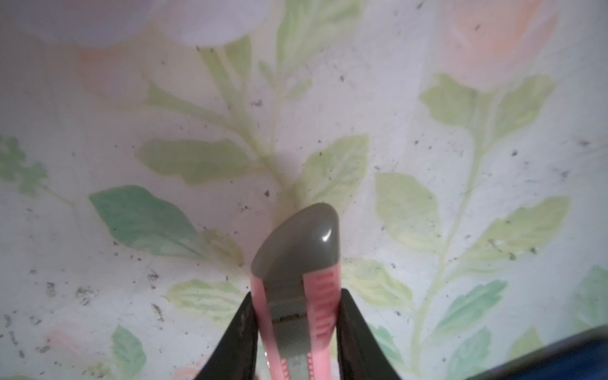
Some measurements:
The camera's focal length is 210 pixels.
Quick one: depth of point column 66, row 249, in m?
0.100
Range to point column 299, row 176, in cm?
9.2
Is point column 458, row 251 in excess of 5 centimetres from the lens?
yep
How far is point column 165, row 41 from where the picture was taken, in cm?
7.6
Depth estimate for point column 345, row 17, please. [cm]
7.5
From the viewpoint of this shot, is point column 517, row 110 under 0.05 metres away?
nope
